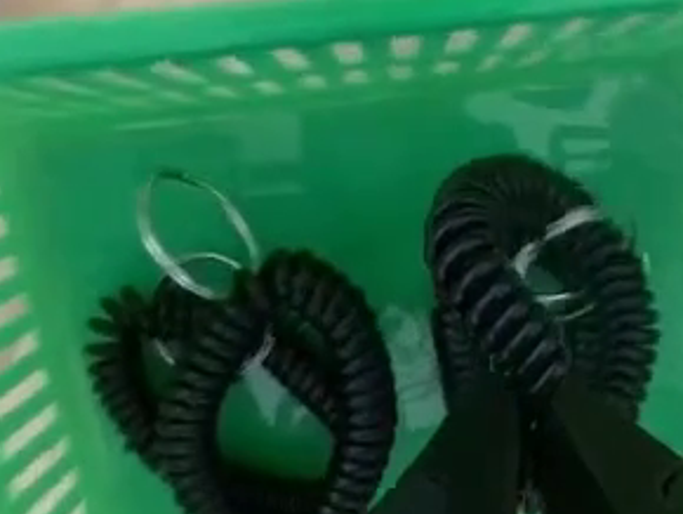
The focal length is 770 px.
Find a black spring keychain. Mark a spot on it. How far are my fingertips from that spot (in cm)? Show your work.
Where the fingertips would meet: pixel (529, 411), depth ≈ 11.0 cm
Black spring keychain: pixel (293, 326), depth ≈ 12.9 cm
Ahead = object depth − fingertip depth = 12.9 − 11.0 = 1.9 cm
Right of the fingertips ≈ -3.8 cm
Down from the fingertips ≈ -1.1 cm
Total distance = √(ahead² + right² + down²) = √(1.9² + (-3.8)² + (-1.1)²) = 4.4 cm
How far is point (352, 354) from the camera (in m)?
0.13
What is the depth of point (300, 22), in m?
0.07
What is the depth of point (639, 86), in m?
0.14
